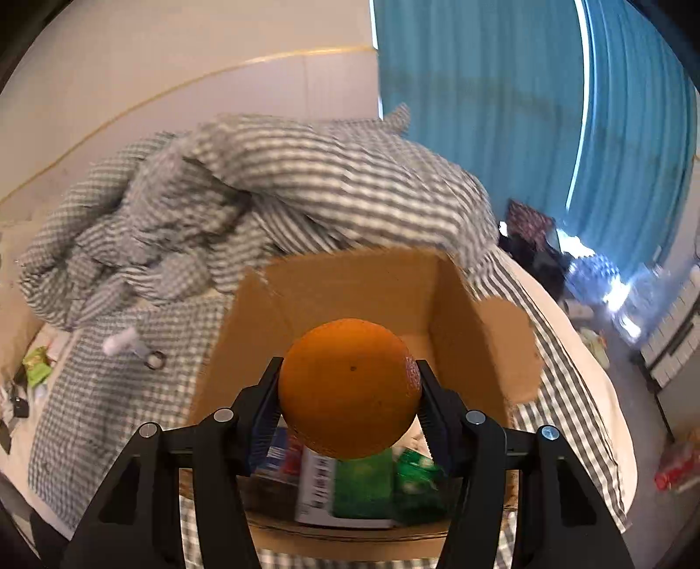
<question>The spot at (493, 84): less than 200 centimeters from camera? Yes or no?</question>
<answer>yes</answer>
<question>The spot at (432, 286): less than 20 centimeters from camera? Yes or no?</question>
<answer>no</answer>
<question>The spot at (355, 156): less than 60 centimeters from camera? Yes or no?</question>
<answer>yes</answer>
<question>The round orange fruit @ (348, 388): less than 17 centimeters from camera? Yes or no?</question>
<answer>yes</answer>
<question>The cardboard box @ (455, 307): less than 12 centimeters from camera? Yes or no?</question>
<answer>no</answer>
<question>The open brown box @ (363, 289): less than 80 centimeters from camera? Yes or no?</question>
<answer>yes</answer>
